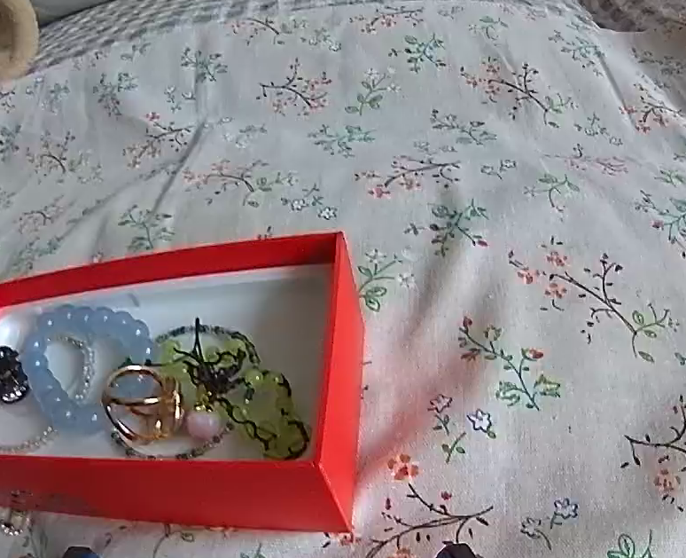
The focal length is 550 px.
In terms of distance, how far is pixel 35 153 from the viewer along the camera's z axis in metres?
0.441

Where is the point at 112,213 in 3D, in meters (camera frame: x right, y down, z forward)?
(-0.143, -0.047, 0.325)

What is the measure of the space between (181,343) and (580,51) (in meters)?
0.373

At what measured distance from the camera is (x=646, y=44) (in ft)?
1.303

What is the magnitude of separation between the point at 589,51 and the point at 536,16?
56 mm

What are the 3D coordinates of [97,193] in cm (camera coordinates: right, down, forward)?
(-17.8, -7.0, 37.6)

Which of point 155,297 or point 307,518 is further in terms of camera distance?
point 155,297

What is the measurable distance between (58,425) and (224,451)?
0.237 feet

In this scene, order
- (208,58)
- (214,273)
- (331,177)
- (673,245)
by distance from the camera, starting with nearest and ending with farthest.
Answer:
(214,273) < (673,245) < (331,177) < (208,58)

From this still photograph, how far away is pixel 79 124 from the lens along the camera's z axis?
1.425 feet

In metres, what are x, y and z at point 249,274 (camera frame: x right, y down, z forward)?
(-0.036, -0.002, 0.210)

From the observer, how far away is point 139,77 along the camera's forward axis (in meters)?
0.429

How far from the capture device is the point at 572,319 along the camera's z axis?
22.9cm

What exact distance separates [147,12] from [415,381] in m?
0.532

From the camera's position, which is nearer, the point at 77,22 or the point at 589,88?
the point at 589,88

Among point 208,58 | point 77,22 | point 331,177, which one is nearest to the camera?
point 331,177

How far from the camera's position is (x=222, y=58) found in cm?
42.0

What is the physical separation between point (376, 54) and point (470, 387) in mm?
288

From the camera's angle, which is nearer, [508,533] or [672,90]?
[508,533]

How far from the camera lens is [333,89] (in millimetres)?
400

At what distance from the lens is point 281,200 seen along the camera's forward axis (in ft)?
0.993

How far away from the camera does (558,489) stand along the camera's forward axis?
7.07 inches

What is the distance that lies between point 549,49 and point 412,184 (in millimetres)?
198
